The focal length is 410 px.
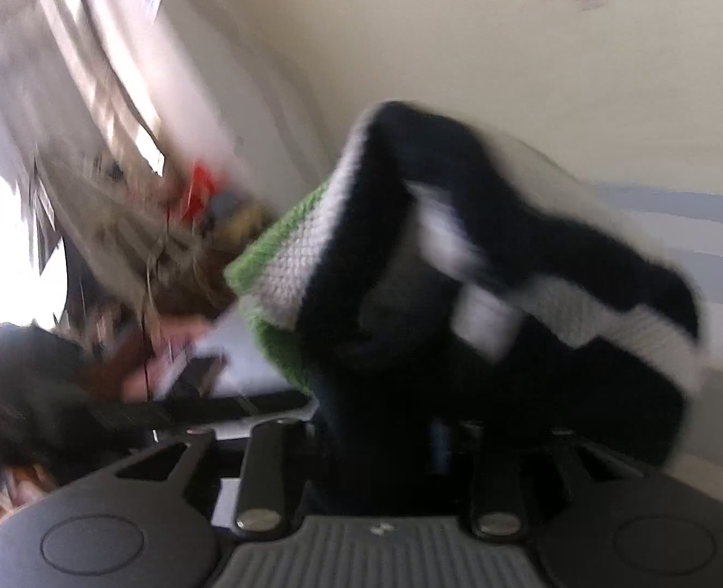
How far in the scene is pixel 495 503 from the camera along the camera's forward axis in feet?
0.195

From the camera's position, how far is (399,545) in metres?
0.051

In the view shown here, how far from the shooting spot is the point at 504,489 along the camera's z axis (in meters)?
0.063

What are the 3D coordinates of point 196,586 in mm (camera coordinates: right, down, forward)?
(-23, 38, 41)

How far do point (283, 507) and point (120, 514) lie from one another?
0.029 m

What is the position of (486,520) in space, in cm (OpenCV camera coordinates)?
(1.9, 3.5, 5.5)

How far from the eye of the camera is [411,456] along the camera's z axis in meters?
0.089

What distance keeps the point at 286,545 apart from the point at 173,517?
20 millimetres

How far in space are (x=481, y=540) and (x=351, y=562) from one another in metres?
0.020

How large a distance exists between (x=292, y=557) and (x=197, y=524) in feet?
0.057

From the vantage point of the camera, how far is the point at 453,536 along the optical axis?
0.171ft

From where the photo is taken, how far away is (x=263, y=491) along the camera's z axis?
6.6cm

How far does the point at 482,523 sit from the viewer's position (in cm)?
5.4

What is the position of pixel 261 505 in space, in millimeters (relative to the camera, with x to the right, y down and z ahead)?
(-18, 35, 61)

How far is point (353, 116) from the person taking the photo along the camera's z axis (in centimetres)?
57.7

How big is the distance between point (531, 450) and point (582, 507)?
2.4cm

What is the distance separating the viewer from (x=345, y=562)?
0.047 m

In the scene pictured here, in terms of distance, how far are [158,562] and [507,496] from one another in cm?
5.8
